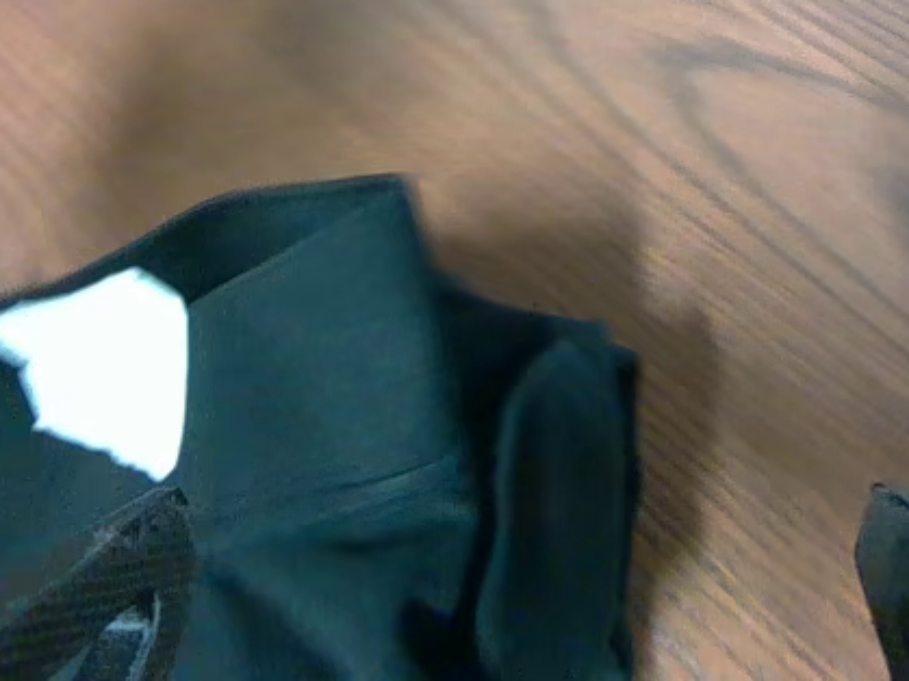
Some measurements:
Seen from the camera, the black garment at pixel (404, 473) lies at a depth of 16 cm.
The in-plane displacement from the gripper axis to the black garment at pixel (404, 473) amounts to 3 cm to the left and 3 cm down.
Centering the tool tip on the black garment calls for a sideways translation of 3 cm to the left.
